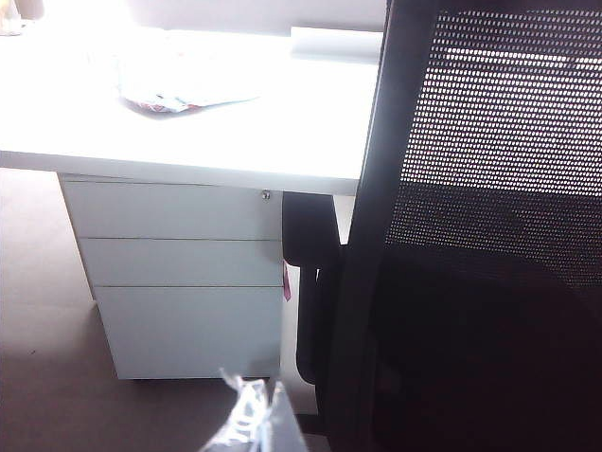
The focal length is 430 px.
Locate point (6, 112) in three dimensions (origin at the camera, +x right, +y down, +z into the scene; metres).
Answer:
(-0.417, -0.161, 0.616)

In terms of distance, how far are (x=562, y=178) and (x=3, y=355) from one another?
4.608 feet

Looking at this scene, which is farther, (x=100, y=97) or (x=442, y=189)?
(x=100, y=97)

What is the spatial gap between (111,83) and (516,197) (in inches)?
24.14

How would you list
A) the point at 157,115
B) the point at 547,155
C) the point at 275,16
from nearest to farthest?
the point at 547,155 < the point at 157,115 < the point at 275,16

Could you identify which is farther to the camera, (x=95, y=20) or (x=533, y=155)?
(x=95, y=20)

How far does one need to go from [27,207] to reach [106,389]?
1050mm

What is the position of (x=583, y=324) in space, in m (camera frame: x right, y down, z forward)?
(0.326, 0.114, 0.492)

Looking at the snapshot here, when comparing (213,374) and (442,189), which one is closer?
(442,189)

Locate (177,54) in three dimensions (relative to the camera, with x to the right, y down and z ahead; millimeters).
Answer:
(-214, -297, 752)

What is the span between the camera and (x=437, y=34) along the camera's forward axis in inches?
12.87

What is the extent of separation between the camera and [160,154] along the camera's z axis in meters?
0.527

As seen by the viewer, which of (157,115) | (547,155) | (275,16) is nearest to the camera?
(547,155)

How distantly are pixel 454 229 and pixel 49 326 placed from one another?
4.225ft

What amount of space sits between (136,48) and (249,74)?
8.01 inches

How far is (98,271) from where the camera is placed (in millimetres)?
943

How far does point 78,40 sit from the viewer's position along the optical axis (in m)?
1.001

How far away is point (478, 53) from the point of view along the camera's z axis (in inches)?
13.39

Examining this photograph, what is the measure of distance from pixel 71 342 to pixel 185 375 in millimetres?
375

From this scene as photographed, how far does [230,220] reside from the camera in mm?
862

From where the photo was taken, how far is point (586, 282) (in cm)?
46.1

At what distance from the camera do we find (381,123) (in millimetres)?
359

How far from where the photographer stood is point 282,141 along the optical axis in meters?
0.578
